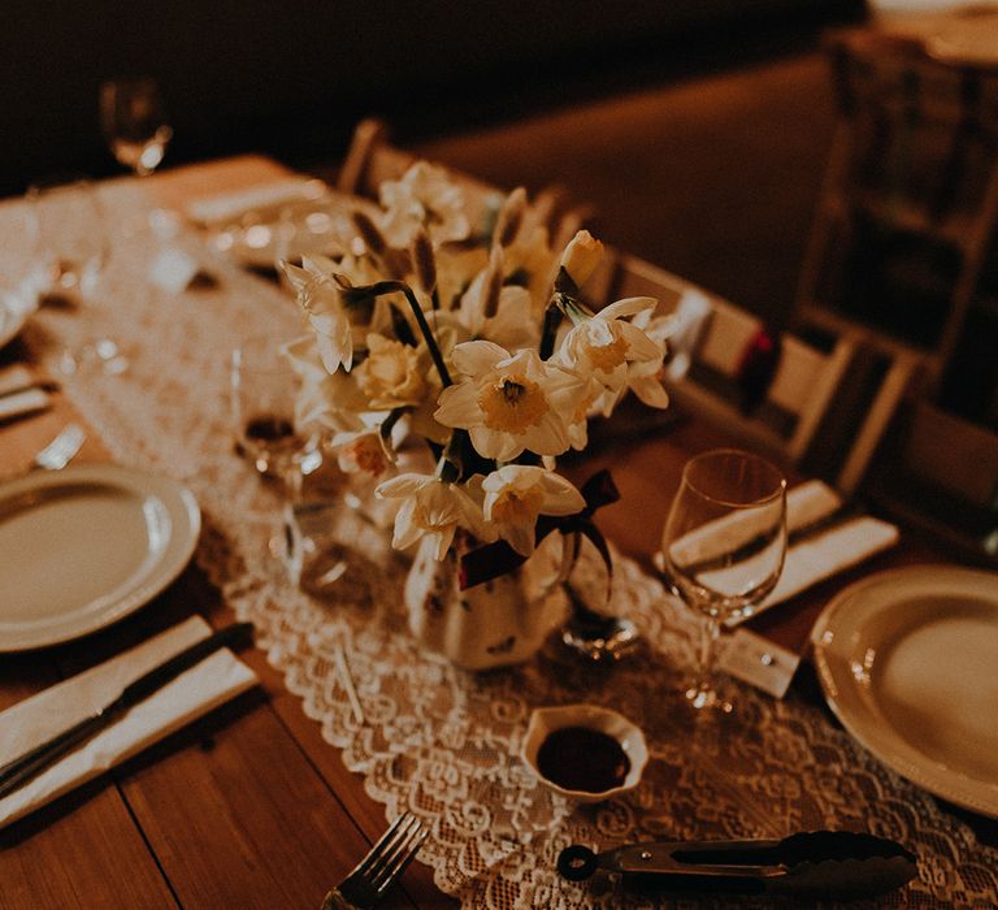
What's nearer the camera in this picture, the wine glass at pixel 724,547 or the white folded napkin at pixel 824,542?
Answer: The wine glass.
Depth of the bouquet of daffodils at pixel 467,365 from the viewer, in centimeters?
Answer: Approximately 84.5 centimeters.
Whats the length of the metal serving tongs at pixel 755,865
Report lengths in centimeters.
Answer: Approximately 22.0 centimeters.
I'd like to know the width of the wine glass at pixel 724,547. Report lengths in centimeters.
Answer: Approximately 8.3 centimeters.
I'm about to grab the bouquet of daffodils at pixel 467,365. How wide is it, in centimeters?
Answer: Approximately 27.3 centimeters.
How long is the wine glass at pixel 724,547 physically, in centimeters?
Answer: Approximately 17.4 centimeters.
